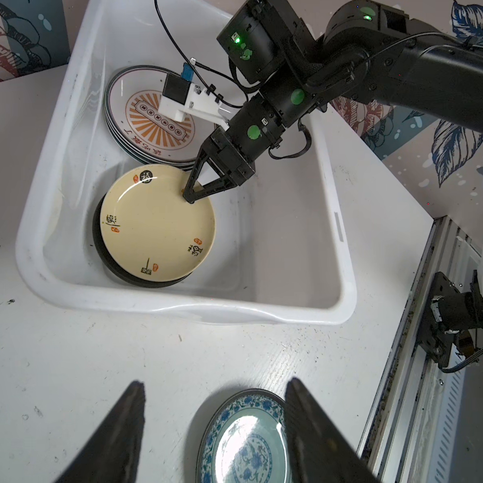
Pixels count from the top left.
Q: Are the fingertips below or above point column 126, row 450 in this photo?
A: above
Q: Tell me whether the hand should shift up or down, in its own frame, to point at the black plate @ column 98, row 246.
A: down
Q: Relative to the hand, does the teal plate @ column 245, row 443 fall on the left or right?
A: right
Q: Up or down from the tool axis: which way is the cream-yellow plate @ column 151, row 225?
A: down
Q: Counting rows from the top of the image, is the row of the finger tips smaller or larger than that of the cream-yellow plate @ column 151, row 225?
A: larger
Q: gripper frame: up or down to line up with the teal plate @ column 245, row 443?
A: down
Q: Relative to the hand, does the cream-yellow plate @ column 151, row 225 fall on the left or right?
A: left
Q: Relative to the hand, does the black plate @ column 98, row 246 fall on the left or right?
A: left
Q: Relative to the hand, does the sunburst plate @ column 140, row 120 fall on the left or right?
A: left
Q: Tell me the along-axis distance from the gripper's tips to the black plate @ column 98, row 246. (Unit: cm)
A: about 22.9cm
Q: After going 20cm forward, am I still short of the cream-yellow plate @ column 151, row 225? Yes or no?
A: yes
